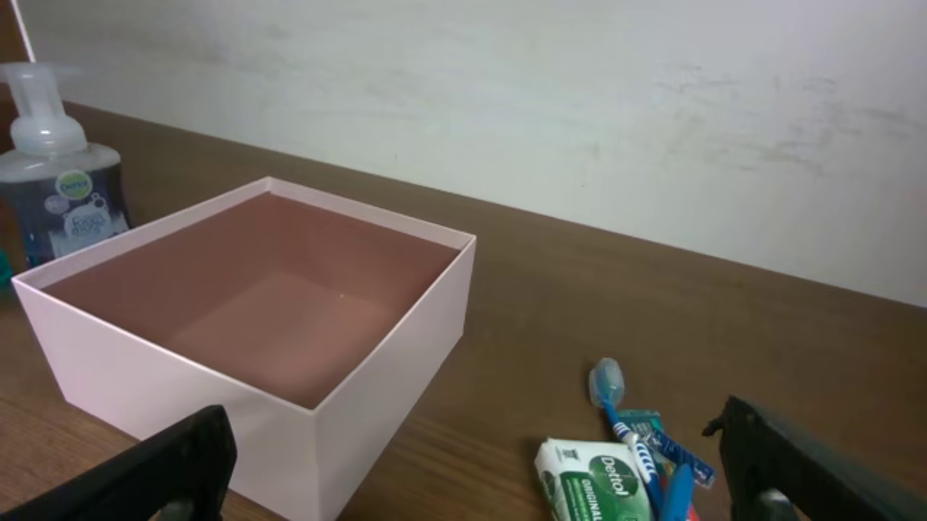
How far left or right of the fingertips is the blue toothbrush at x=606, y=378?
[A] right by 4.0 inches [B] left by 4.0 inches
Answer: A
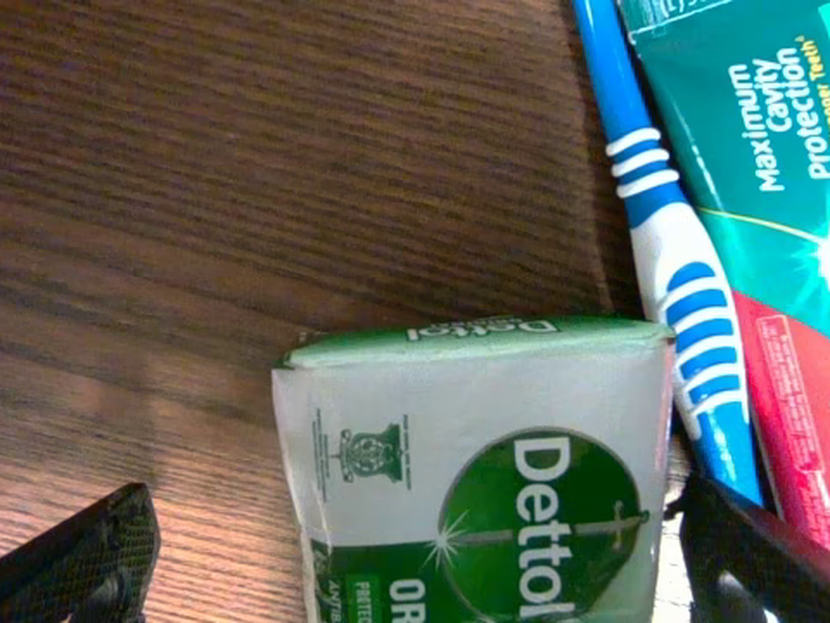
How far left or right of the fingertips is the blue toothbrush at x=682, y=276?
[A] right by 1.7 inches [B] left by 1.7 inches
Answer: A
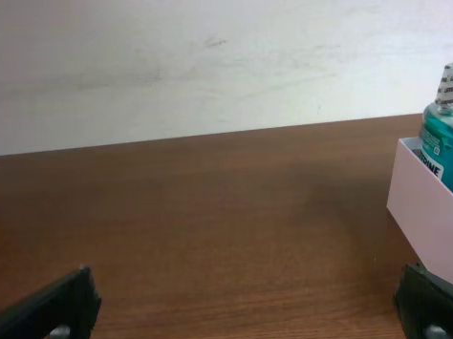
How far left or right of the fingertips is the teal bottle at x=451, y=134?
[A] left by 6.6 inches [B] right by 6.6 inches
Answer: B
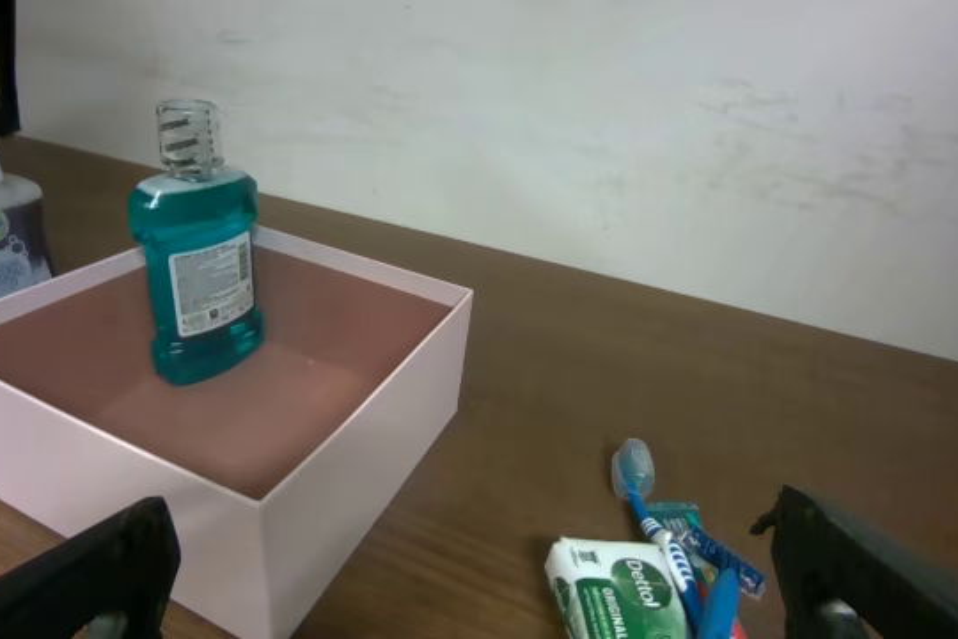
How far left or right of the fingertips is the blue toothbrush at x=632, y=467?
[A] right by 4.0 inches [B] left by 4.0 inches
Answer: A
